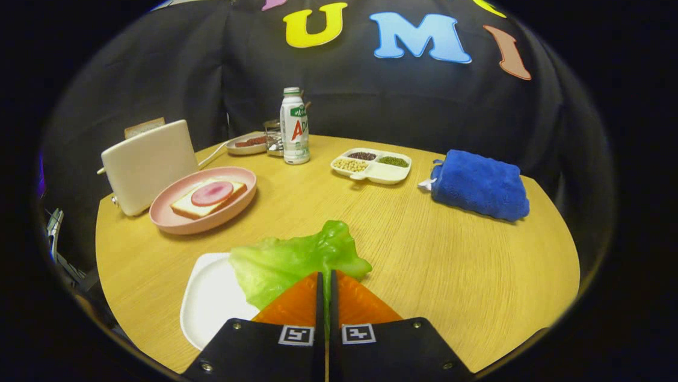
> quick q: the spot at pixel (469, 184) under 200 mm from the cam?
no
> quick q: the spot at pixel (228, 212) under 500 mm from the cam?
yes
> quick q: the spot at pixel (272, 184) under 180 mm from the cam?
no
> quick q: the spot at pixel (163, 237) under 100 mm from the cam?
no
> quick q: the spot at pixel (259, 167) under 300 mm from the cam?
no
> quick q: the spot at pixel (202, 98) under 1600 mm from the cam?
yes
